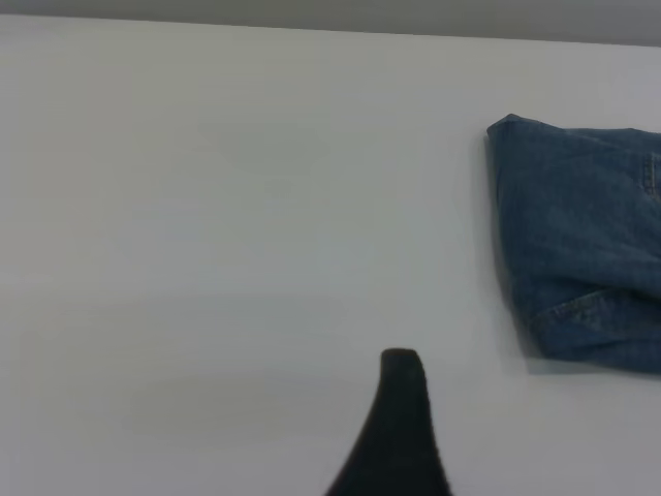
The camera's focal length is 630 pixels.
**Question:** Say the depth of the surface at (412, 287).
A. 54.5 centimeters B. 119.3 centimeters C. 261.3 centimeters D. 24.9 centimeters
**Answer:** A.

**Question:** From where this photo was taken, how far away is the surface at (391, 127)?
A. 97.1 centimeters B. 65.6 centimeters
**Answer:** B.

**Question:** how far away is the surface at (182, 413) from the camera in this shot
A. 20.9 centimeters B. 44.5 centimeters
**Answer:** B.

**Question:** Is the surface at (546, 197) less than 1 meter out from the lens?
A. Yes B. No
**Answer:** A.

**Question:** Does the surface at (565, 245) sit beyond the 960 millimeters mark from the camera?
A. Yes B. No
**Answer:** B.

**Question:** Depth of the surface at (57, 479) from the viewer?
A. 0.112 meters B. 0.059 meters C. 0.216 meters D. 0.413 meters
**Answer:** D.

